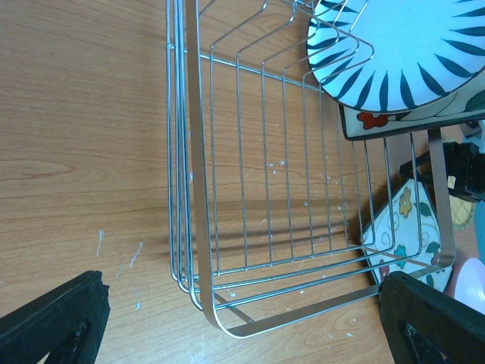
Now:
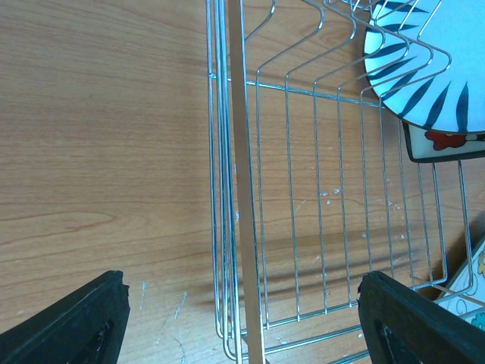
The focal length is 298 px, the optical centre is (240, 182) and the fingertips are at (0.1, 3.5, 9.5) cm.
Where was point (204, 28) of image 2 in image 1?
[163, 5]
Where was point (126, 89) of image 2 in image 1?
[88, 52]
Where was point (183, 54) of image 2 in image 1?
[143, 26]
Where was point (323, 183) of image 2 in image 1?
[269, 155]
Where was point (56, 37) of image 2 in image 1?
out of view
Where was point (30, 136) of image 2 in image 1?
out of view
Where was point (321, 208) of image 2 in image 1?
[268, 176]
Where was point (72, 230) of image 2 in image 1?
[30, 177]
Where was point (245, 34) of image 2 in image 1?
[200, 15]
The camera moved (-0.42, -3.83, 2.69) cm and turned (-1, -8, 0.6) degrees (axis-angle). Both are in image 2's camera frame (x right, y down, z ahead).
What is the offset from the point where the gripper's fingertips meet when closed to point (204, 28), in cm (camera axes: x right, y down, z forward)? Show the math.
In image 1: (163, 5)
Lens distortion: small
With the camera's turn undone = (163, 5) rotated by (1, 8, -0.6) degrees = (204, 3)
Shift in y = 3 − 28 = -25 px
Pixels from centre = 3 − 182 = -179 px
Depth = (focal length × move down − pixels from centre × move ahead) ÷ shift = (298 × (-3.83) − (-179) × 2.69) ÷ (-25) = (-1141.34 − (-481.51)) ÷ (-25) = -659.83 ÷ (-25) = 26.4 cm
Right of the camera ≈ -3.2 cm
Down from the camera ≈ -13.9 cm
Offset = (right, down, depth) − fingertips = (-3.2, -13.9, 26.4) − (0.1, 3.5, 9.5) = (-3.3, -17.4, 16.9) cm
Between the fingers? no
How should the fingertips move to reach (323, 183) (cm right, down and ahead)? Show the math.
In image 1: (269, 155)
Lens distortion: small
With the camera's turn undone = (269, 155) rotated by (1, 8, -0.6) degrees = (312, 149)
Shift in y = 149 − 183 = -34 px
Pixels from centre = 149 − 182 = -33 px
Depth = (focal length × move down − pixels from centre × move ahead) ÷ shift = (298 × (-3.83) − (-33) × 2.69) ÷ (-34) = (-1141.34 − (-88.77)) ÷ (-34) = -1052.57 ÷ (-34) = 31.0 cm
Right of the camera = (x − centre x) × depth ÷ focal length = (323 − 240) × 31.0 ÷ 298 = 8.6 cm
Down from the camera = (y − centre y) × depth ÷ focal length = (183 − 182) × 31.0 ÷ 298 = 0.1 cm
Offset = (right, down, depth) − fingertips = (8.6, 0.1, 31.0) − (0.1, 3.5, 9.5) = (8.5, -3.4, 21.5) cm
Between the fingers? no
